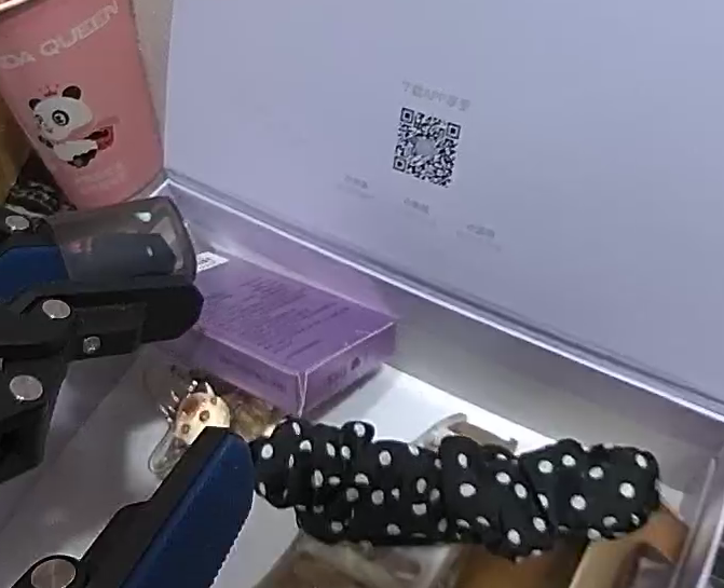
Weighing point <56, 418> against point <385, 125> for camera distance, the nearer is point <385, 125>.
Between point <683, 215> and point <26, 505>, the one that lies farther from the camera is point <26, 505>.
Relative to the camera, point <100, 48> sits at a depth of 10.1 inches.
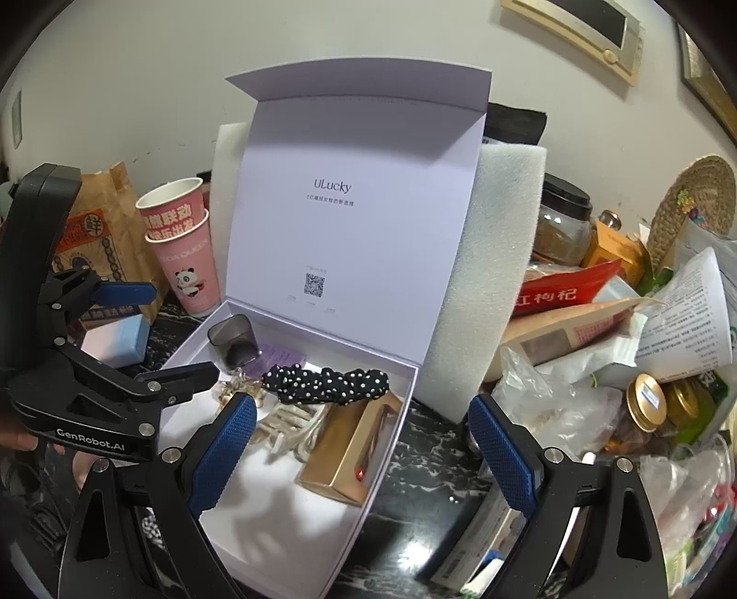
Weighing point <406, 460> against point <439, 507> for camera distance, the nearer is point <439, 507>.
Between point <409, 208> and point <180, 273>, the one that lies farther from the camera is point <180, 273>.
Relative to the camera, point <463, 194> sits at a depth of 7.6 inches.
